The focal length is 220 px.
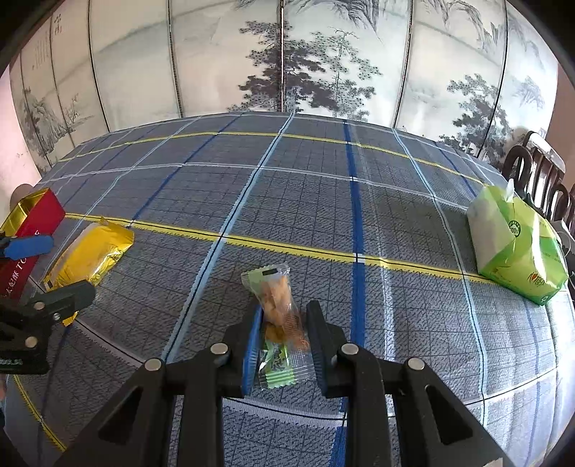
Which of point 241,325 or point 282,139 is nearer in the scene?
point 241,325

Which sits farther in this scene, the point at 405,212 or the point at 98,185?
the point at 98,185

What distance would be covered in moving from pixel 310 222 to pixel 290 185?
55 mm

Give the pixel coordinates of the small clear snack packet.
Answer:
(279, 316)

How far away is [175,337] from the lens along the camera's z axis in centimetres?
11.5

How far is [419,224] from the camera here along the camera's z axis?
181mm

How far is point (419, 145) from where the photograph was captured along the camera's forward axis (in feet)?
1.065

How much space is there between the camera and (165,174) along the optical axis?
235mm

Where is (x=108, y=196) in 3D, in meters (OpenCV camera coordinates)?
(-0.227, -0.068, 0.215)

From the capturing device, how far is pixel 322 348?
79 millimetres

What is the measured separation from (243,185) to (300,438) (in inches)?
8.31

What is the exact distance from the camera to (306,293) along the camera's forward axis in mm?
136

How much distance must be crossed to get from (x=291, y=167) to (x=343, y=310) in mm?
170

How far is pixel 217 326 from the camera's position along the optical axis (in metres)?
0.121

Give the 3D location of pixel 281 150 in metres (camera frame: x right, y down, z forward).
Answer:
(-0.003, -0.126, 0.265)

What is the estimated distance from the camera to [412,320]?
12.1cm

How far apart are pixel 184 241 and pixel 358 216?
0.486 ft

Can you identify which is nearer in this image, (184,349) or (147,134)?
(184,349)

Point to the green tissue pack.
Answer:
[518, 248]
